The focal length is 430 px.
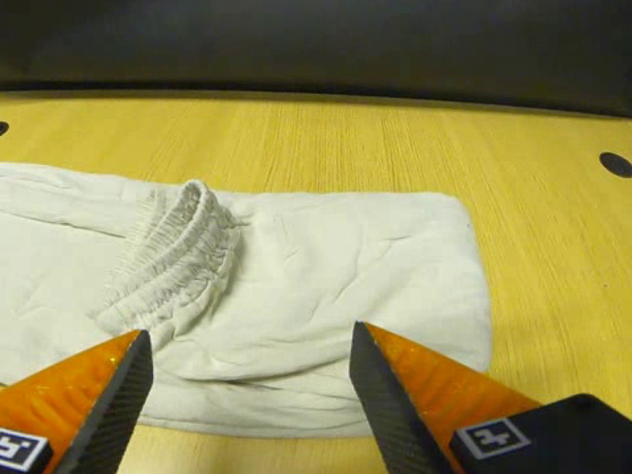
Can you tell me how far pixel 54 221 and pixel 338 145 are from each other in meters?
0.325

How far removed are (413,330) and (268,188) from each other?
0.230 m

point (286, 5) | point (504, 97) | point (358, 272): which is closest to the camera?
point (358, 272)

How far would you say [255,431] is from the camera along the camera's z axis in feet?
0.772

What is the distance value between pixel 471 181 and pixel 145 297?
0.348 metres

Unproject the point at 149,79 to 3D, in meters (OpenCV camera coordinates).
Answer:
(-0.237, -0.253, 0.535)

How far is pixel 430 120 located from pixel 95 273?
0.446m

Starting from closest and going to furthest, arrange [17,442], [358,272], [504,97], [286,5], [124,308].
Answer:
[17,442], [124,308], [358,272], [286,5], [504,97]

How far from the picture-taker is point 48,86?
1.726 ft

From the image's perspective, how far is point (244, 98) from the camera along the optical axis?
563mm

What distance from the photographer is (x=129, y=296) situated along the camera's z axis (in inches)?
9.89

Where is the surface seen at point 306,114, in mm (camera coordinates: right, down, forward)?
(-9, -180, 530)

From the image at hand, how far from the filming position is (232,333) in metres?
0.269

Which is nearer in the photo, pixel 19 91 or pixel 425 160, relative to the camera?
pixel 425 160

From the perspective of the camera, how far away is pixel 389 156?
0.467 metres

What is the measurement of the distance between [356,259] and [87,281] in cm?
21.4

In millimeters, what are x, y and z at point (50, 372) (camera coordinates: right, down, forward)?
(-78, 52, 107)

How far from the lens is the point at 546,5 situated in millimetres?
395

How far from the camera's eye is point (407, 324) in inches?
10.89

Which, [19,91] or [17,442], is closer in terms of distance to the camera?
[17,442]

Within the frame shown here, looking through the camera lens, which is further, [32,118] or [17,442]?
[32,118]

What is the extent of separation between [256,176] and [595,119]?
1.763ft

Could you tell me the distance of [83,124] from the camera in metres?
0.503
